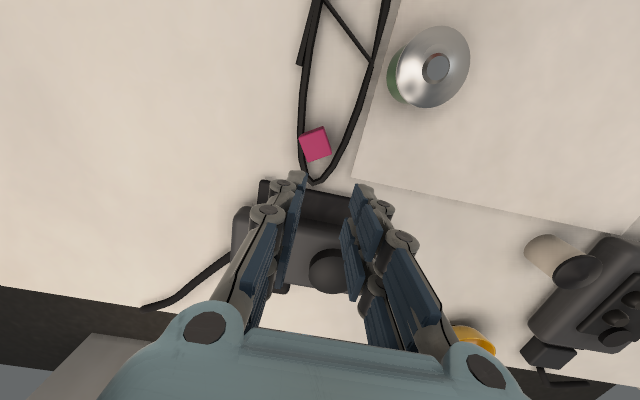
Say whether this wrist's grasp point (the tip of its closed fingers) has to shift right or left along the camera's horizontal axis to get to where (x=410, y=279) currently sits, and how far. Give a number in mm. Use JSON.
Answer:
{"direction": "right", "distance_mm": 28}

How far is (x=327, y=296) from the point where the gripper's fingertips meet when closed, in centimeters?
32.1

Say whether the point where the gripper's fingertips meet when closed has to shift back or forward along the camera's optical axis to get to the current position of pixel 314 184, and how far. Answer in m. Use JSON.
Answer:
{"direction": "forward", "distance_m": 0.170}

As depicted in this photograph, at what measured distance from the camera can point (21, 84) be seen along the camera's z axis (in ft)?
0.918

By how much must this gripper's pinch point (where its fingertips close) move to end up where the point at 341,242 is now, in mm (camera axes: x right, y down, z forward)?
(13, 17, 15)

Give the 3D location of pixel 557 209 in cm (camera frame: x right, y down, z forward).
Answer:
(35.4, 1.4, 33.4)

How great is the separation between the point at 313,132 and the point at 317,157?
0.099ft

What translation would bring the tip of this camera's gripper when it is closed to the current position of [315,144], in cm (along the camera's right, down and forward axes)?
(-0.9, -8.1, 12.4)

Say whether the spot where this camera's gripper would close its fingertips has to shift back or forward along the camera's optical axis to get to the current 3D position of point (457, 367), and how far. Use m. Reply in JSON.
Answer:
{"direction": "back", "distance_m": 0.098}

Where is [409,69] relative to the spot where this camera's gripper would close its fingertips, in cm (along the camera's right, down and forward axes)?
(8.3, -14.0, 6.8)

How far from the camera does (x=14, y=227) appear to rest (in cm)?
36.9

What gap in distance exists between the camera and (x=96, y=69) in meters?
0.272

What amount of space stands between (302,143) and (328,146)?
32mm

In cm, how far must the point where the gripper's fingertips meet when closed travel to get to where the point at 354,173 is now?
18.1

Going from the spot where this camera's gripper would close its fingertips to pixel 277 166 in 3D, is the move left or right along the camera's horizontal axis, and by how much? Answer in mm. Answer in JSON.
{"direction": "left", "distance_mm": 63}

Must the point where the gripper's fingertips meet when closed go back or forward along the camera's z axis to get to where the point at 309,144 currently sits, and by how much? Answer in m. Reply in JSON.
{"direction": "forward", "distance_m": 0.124}

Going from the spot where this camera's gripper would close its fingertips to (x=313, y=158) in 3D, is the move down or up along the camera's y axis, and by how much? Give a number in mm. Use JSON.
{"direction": "up", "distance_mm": 65}

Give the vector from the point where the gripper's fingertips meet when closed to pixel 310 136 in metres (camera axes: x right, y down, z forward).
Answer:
(-0.014, -0.090, 0.120)

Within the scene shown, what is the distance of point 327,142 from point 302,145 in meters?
0.031

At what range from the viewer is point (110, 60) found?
0.878 ft
